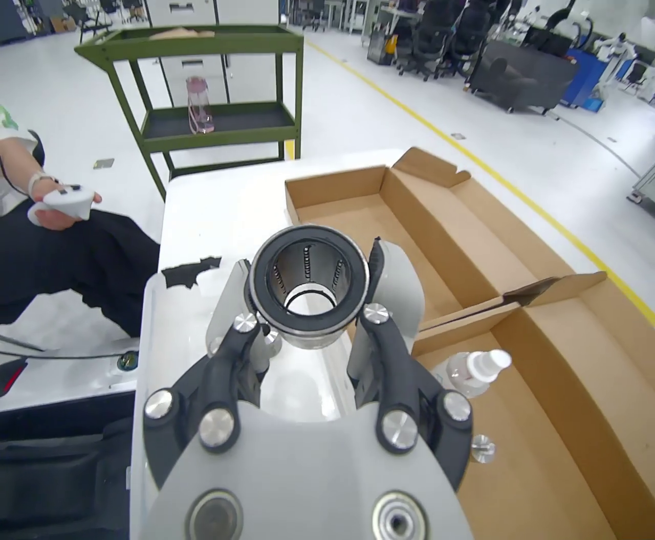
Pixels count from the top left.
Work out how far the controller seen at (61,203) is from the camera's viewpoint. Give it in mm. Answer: Roughly 347 mm from the viewpoint.
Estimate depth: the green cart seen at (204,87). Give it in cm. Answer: Roughly 98.2 cm from the viewpoint.
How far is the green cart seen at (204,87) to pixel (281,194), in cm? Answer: The distance is about 84.1 cm.
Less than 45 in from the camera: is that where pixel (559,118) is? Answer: no
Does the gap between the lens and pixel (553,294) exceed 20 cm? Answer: yes
